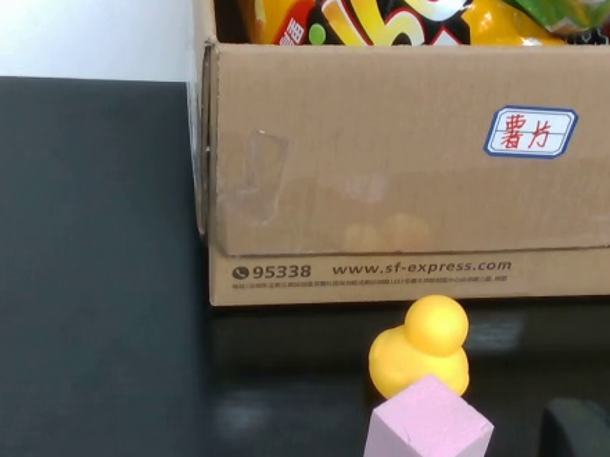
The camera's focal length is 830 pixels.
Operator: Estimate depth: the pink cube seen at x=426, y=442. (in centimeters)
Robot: The camera sees the pink cube seen at x=426, y=442 at a depth of 34.2 cm.
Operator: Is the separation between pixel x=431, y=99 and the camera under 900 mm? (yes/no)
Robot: yes
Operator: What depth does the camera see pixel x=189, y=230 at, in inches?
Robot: From the viewpoint of this photo, pixel x=189, y=230 is 19.3 in away.
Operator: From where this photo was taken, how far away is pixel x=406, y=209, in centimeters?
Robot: Looking through the camera, pixel x=406, y=209 is about 40.9 cm away.
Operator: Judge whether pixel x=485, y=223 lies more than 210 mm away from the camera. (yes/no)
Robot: yes
